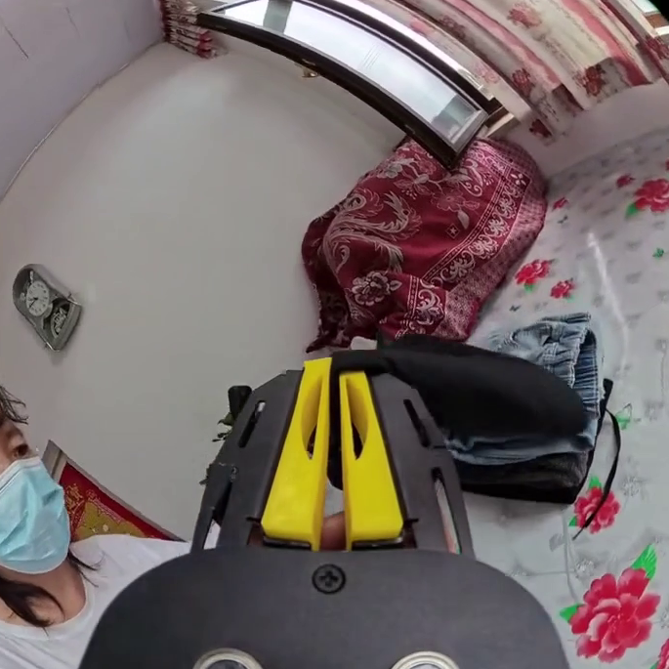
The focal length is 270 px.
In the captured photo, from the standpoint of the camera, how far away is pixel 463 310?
830mm

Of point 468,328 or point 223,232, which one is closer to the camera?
point 468,328

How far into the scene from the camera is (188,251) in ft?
3.476

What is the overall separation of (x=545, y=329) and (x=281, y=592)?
1.907ft

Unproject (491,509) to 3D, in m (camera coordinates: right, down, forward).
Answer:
(0.318, 0.332, 0.416)

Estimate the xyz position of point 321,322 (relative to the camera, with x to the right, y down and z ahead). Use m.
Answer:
(-0.055, -0.052, 1.193)

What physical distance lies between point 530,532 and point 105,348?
56.89 inches

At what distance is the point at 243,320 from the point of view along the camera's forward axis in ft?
3.764

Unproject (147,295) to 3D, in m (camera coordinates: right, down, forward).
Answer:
(-0.779, -0.184, 0.988)

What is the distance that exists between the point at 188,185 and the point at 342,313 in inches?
36.46

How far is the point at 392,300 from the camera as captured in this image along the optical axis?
2.887ft

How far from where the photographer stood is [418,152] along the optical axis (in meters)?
0.968

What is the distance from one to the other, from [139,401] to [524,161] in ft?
6.594

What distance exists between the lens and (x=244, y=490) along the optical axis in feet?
0.200

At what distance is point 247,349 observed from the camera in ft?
3.777

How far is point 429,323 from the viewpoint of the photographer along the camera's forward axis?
82.6cm

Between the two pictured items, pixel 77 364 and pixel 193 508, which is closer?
pixel 77 364

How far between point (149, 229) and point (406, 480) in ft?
4.379

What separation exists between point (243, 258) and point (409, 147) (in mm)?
855

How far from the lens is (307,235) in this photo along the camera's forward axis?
1198 millimetres

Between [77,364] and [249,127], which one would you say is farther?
[249,127]
